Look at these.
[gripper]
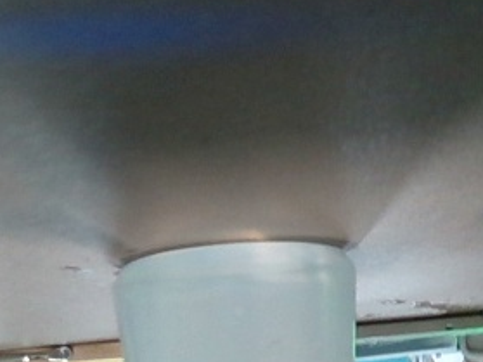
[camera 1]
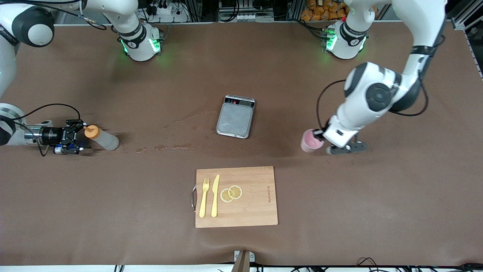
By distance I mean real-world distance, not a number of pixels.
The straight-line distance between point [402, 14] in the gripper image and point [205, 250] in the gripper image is twelve centimetres.
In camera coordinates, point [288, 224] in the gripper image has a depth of fifteen centimetres.
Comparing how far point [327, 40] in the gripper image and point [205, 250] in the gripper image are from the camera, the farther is point [205, 250] in the gripper image.
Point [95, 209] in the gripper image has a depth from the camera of thirteen centimetres.
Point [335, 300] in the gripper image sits eighteen centimetres from the camera.
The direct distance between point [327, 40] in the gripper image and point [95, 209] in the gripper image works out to seven centimetres.
